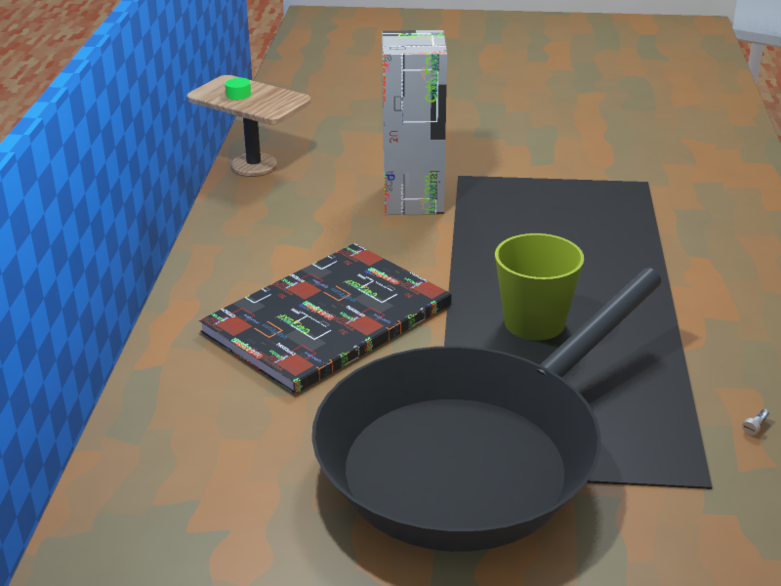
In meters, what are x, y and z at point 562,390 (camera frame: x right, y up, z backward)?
(0.151, -0.085, -1.040)

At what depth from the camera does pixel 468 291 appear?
1.25 meters

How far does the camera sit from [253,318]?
1183 millimetres

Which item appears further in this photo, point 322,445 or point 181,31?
point 181,31

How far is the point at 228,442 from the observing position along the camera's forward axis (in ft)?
3.44

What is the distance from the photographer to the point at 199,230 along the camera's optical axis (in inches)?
53.84

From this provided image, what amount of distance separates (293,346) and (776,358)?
46.8 centimetres

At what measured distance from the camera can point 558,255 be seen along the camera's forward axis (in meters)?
1.19

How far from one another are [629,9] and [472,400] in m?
1.09

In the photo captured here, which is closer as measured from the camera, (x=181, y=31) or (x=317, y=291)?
(x=317, y=291)

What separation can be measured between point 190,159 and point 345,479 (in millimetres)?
834

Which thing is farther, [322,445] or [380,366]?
[380,366]

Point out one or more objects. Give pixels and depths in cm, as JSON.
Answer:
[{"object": "cap", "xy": [237, 88], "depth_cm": 143.1}, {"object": "pan", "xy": [466, 437], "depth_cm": 104.3}]

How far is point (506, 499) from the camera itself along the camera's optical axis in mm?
975

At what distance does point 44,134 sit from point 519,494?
57.2 cm

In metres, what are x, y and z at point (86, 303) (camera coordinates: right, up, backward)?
(-0.331, -0.011, -1.291)

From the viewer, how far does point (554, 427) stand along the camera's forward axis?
1039mm

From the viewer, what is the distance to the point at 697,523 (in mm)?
960
